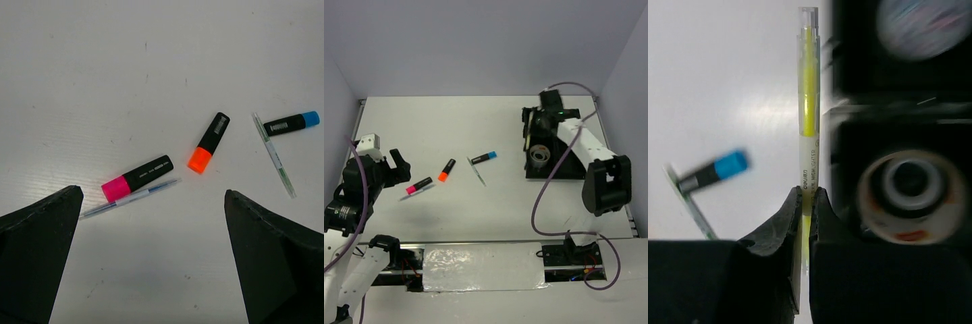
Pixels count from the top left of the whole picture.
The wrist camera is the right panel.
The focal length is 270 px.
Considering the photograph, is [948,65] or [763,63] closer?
[948,65]

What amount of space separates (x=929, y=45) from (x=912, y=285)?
186 mm

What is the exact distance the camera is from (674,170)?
0.339 m

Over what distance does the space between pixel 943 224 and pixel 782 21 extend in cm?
23.5

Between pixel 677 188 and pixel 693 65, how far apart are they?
0.152 metres

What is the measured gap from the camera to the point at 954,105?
15.4 centimetres

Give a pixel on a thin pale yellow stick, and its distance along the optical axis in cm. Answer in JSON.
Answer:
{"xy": [809, 101], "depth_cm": 12.4}

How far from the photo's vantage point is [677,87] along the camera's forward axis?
1.002 feet

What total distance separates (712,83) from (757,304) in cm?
28.1

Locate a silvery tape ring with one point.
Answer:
[912,185]

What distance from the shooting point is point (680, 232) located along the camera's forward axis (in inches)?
14.36

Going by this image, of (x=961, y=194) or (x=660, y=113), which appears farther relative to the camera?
(x=660, y=113)

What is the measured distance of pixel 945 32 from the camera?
171mm

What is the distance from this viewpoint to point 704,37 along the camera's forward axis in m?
0.279

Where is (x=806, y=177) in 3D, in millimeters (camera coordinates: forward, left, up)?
(132, 1, -7)

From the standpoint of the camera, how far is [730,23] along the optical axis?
10.49 inches

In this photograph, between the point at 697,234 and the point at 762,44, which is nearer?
the point at 762,44

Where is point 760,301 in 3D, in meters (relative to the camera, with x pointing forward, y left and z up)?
(0.053, 0.010, -0.028)

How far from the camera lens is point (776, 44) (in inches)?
10.13

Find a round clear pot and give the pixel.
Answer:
(929, 23)
